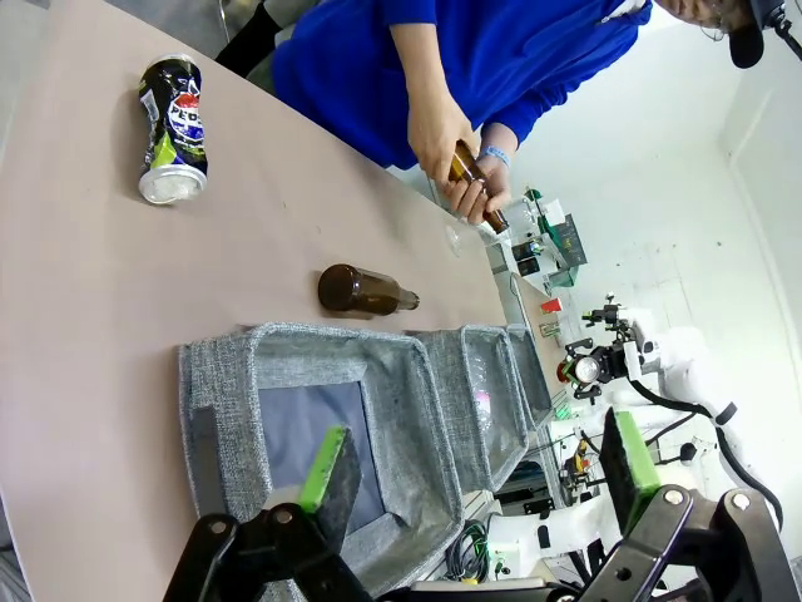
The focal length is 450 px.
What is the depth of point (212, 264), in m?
0.379
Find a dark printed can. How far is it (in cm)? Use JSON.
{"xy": [173, 169], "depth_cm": 30.0}
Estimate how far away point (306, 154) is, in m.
0.577
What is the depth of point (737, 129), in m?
2.489
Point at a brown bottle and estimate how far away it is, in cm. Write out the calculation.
Pixel: (346, 287)
Edges: (367, 312), (370, 270)
Size in the image = √((370 - 367)² + (312 - 270)²) = 42 px
Real size ≈ 4.8 cm
Distance = focal length · real size / size in the image = 450 · 4.8 / 42 = 51.4 cm
